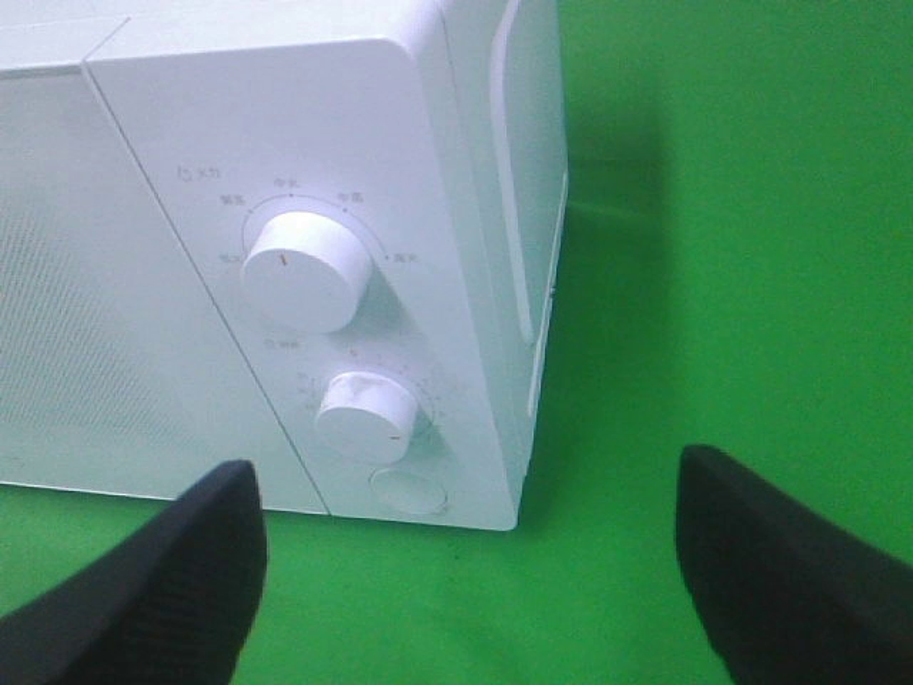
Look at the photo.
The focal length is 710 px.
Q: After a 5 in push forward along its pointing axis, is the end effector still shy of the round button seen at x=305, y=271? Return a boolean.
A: false
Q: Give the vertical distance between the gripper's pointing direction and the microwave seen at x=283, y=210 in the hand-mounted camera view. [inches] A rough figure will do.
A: up by 1 in
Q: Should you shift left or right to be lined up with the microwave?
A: left
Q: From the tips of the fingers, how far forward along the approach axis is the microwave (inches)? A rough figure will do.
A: 4 in
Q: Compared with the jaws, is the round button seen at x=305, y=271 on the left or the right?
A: left
